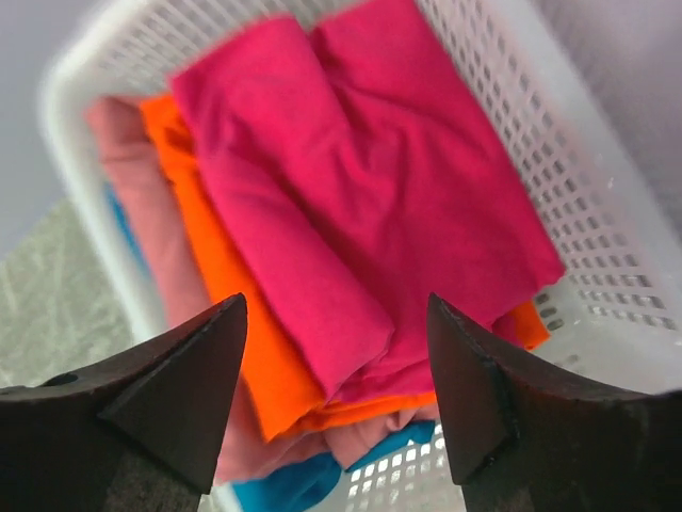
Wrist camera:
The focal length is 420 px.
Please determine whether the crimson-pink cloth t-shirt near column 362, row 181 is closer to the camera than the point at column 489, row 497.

no

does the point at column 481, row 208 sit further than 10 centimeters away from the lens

yes

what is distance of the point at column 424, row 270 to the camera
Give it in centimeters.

The depth is 22.0 centimeters.

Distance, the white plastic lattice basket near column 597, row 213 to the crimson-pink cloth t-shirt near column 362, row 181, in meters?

approx 0.111 meters

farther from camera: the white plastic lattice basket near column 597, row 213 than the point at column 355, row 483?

no

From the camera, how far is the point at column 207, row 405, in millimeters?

The camera is 108 millimeters from the point at column 207, row 405.

